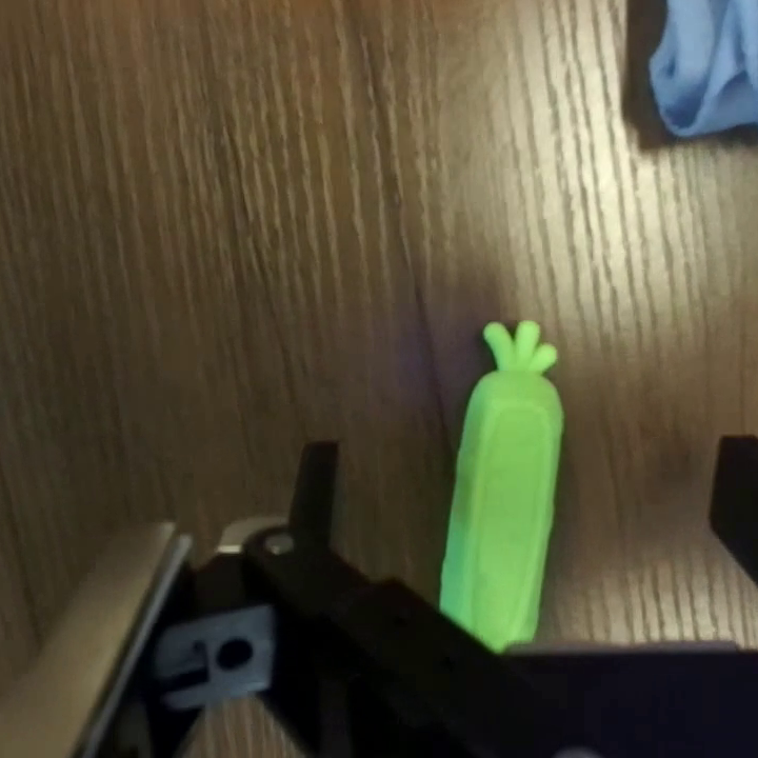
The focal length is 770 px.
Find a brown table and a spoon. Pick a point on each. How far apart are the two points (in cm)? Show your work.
Brown table: at (40, 262), depth ≈ 17.9 cm
Spoon: at (505, 495), depth ≈ 16.6 cm
Gap in the image plane ≈ 11.8 cm
Depth gap = 17.9 - 16.6 = 1.3 cm
Total distance = √(gap in the image plane² + depth gap²) = √(11.8² + 1.3²) = 11.9 cm
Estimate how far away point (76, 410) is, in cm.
18.1
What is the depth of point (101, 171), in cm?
17.7
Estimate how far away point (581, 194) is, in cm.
17.5
